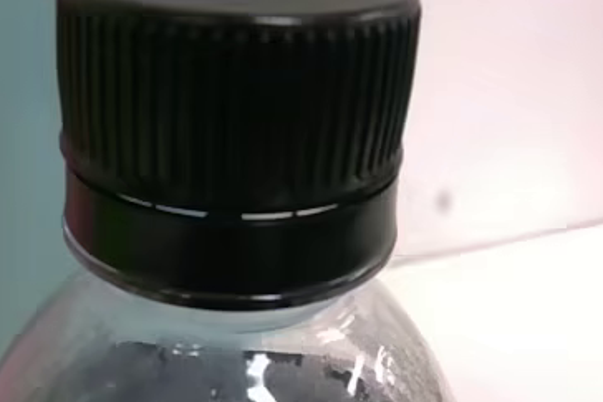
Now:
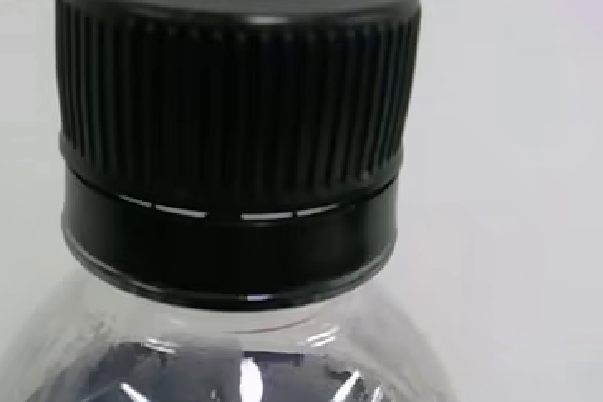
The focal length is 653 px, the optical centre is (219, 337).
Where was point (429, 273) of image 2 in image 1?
out of view
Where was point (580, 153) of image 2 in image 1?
out of view
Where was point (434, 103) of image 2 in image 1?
out of view
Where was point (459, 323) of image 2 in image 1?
out of view
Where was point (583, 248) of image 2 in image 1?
out of view
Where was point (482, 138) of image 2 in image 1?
out of view
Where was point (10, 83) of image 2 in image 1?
out of view
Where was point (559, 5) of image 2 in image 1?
out of view
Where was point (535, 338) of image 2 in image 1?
out of view
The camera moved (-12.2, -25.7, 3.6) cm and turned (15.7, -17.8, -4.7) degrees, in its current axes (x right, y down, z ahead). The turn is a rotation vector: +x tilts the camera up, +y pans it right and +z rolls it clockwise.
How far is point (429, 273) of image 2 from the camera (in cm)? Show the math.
In image 1: out of view, so can't triangulate
Depth ≈ 23.8 cm
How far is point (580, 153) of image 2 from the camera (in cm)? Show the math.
In image 1: out of view, so can't triangulate
Depth ≈ 23.4 cm
